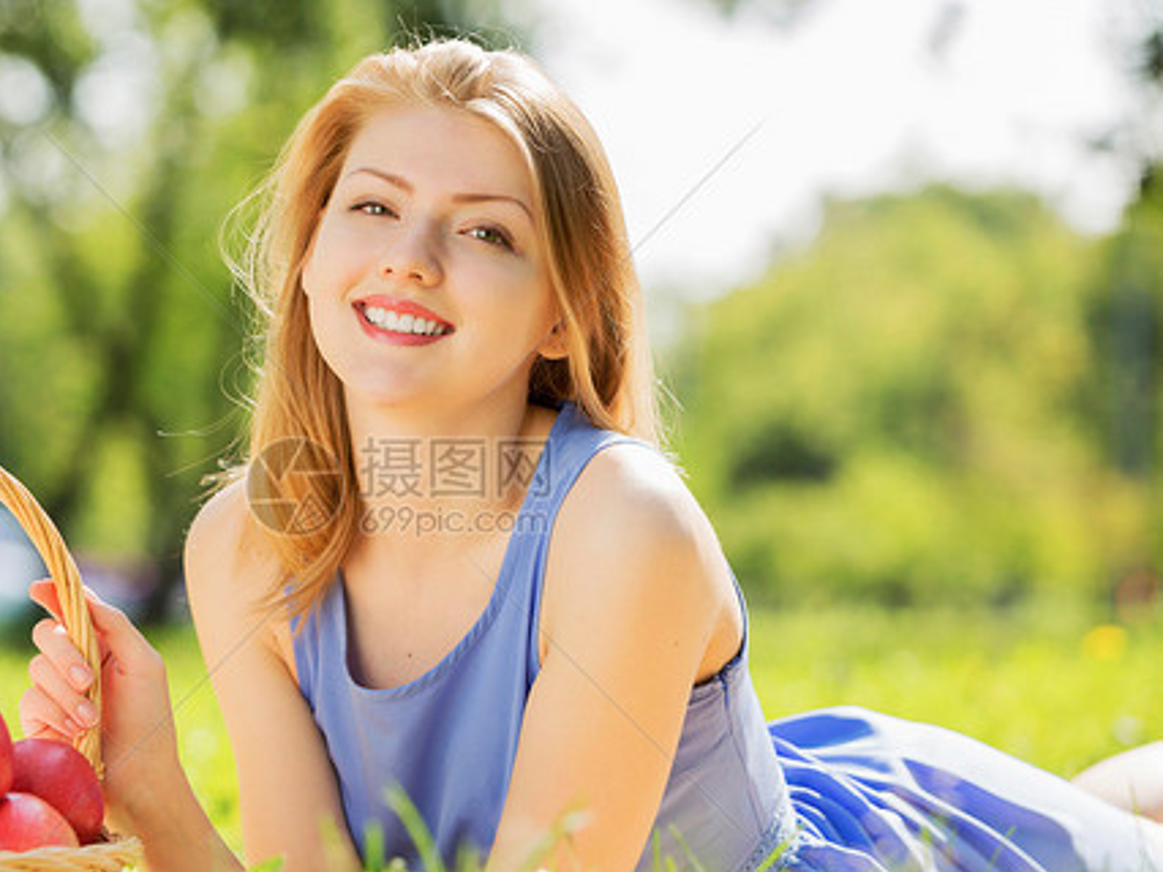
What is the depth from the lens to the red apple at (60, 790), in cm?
219.5
